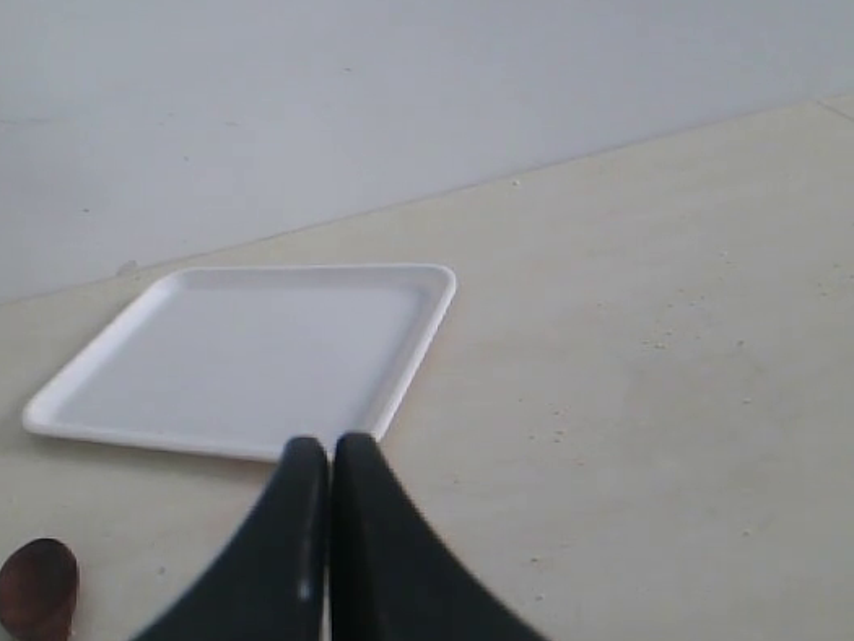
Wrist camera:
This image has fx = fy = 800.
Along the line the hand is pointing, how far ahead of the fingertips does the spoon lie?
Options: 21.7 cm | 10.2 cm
21.7 cm
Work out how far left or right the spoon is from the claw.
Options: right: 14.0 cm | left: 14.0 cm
left: 14.0 cm
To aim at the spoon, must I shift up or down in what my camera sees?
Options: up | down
down
